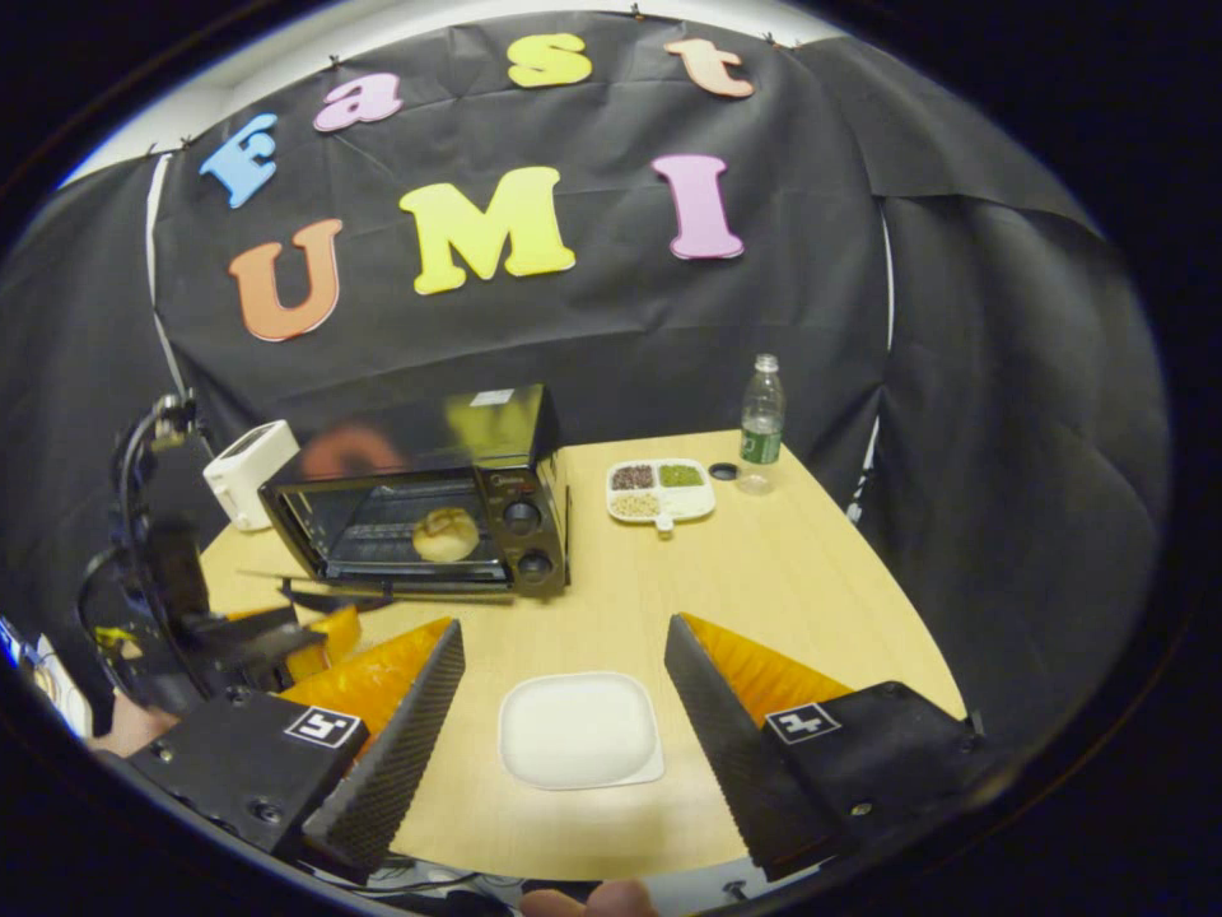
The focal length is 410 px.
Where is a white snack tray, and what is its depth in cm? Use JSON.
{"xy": [684, 501], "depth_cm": 54.3}
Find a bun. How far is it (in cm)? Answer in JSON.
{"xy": [446, 539], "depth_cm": 45.5}
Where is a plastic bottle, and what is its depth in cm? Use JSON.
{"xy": [763, 396], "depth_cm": 50.3}
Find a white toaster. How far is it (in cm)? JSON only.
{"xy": [259, 454], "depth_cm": 63.9}
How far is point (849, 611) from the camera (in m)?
0.334
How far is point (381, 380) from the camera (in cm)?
89.1
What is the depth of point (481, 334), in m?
0.857
